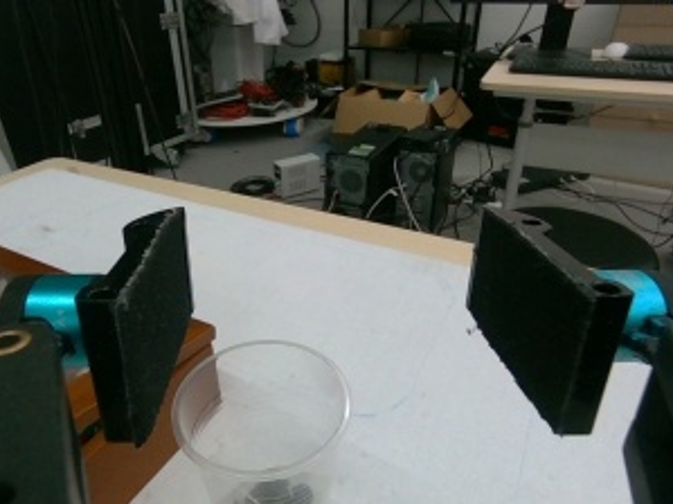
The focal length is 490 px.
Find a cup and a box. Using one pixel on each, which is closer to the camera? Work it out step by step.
Cup: at (262, 401), depth ~ 23.3 cm
Box: at (374, 102), depth ~ 251.2 cm
Depths: 23.3 < 251.2
Closer to the camera: cup
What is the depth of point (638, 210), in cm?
197.2
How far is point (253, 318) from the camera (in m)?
0.387
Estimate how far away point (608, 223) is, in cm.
98.1
